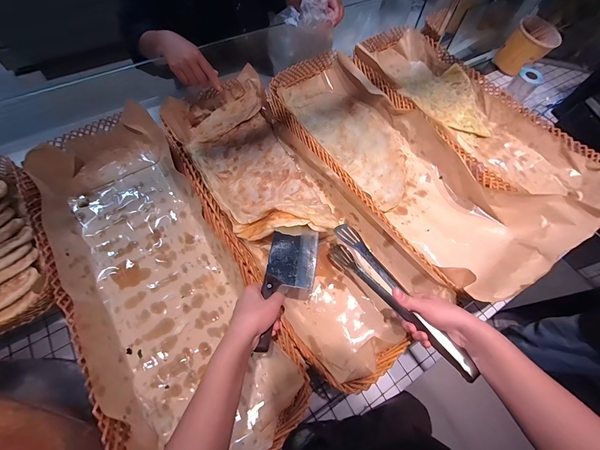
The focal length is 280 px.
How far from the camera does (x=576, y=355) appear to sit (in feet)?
2.795

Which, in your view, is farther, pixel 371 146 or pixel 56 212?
pixel 371 146

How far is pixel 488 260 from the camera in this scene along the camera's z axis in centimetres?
61.7

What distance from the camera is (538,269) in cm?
55.3

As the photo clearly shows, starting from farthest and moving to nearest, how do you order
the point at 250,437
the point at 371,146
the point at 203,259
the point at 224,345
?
the point at 371,146, the point at 203,259, the point at 250,437, the point at 224,345

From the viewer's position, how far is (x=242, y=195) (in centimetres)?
68.6

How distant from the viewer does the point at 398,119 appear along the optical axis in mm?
827

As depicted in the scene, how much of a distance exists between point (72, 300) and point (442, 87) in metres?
1.158

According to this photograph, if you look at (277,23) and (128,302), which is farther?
(277,23)

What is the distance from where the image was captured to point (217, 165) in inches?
27.92

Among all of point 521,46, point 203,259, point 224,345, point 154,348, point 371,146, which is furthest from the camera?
point 521,46

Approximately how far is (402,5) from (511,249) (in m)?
0.993

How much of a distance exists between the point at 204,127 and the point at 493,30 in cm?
140.2

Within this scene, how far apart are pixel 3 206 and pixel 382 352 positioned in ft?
2.744

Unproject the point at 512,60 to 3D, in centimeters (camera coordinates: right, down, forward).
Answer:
(83.0, -64.3, 108.0)

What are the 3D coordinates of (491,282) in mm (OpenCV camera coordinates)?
(394, 117, 568)

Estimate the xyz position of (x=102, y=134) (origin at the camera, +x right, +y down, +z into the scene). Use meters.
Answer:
(-0.494, -0.227, 0.691)

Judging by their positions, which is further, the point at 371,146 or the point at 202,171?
the point at 371,146

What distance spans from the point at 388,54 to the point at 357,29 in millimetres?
171

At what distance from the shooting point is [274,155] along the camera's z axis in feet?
2.454

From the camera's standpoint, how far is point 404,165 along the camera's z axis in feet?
2.555

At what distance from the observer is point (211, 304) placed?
581 mm

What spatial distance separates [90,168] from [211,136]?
30.7cm
